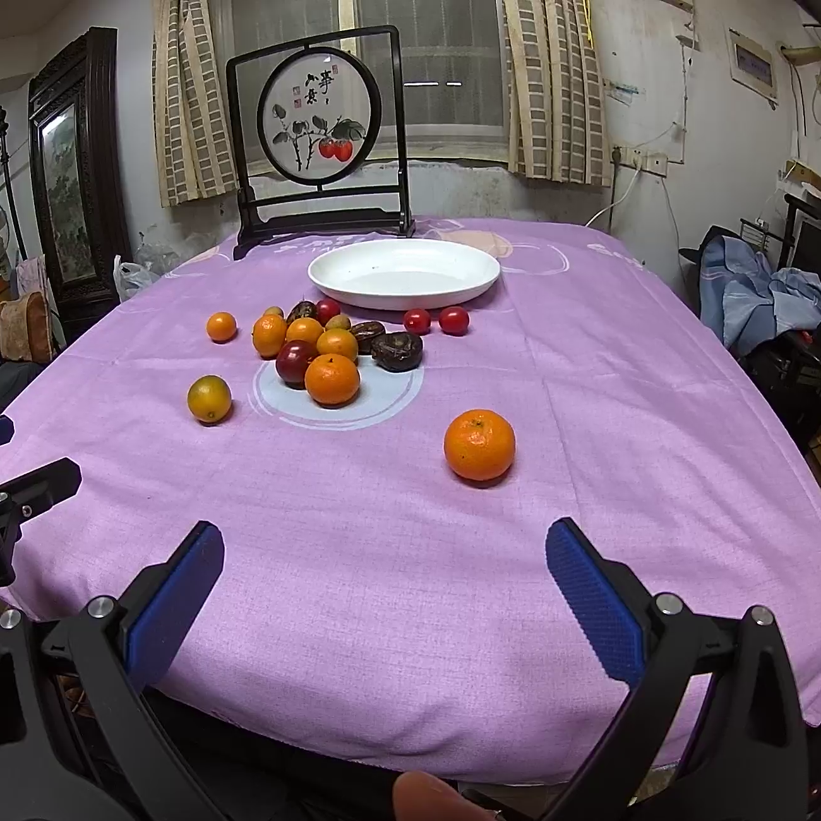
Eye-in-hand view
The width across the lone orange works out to 4 cm.
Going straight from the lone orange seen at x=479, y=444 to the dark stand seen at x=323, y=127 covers 69 cm.
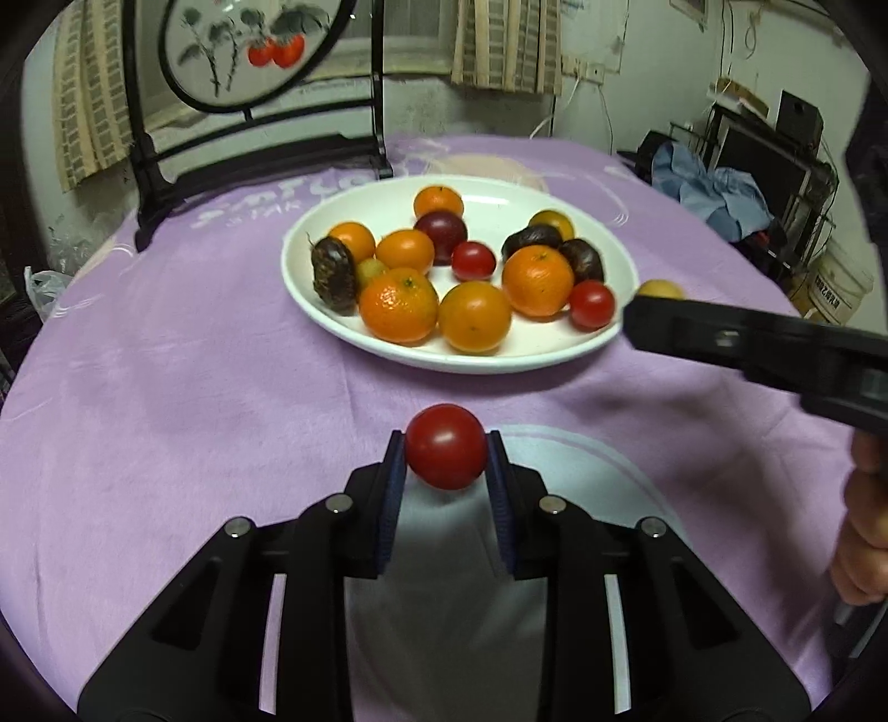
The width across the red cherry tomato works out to 3 cm.
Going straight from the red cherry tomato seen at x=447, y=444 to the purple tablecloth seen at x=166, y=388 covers 19 cm.
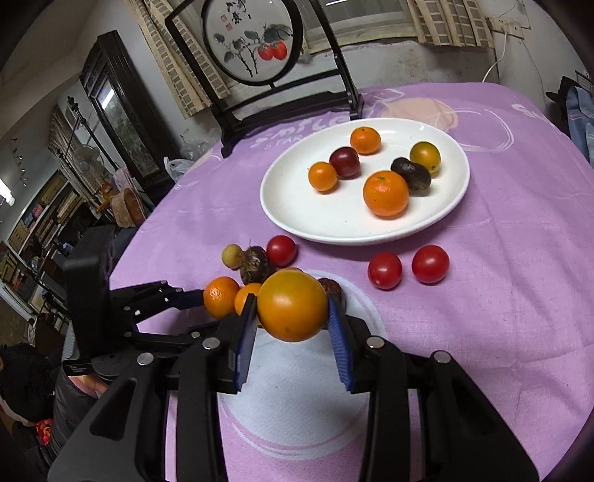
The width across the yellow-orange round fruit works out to 4 cm.
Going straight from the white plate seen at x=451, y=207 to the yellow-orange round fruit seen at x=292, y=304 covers 15 cm.
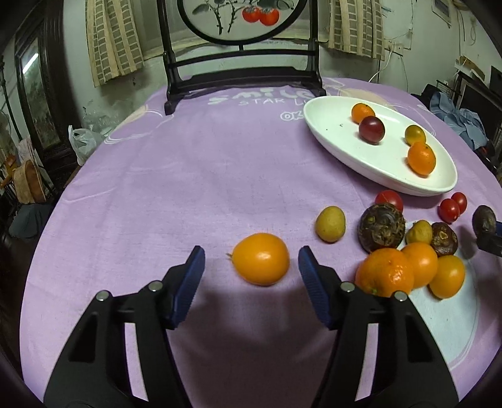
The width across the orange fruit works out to 4 cm.
